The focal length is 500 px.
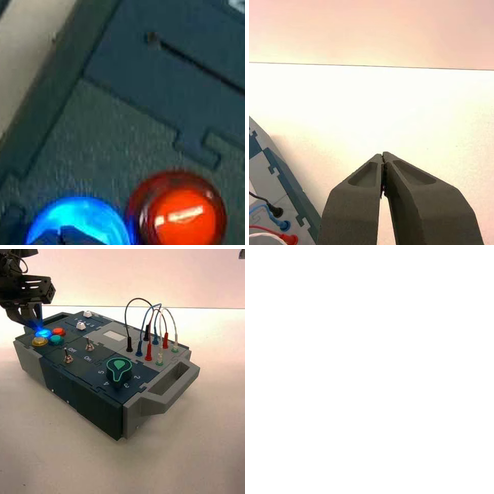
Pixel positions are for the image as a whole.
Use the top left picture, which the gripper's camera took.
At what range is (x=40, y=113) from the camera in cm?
15.3

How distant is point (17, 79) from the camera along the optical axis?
0.781ft

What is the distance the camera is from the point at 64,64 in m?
0.16

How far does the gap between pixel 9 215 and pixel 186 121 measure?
6.4 cm

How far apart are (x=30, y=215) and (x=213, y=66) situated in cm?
7.7

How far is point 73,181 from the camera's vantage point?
155mm

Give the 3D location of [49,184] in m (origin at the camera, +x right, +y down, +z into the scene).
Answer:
(-0.023, 0.019, 0.153)

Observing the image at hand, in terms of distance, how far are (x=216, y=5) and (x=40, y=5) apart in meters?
0.10

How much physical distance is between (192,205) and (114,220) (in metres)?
0.03

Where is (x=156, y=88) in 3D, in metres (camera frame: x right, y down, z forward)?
(0.010, -0.011, 0.165)

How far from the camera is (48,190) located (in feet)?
0.50

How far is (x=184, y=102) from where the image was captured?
16.8cm

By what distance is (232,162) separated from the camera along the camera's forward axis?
171 mm

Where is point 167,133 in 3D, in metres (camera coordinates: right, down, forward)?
(0.014, 0.004, 0.165)

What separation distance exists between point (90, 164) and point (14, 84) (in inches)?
3.79

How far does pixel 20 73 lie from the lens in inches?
9.40

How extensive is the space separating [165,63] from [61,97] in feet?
0.12

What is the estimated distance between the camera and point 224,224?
0.17 meters
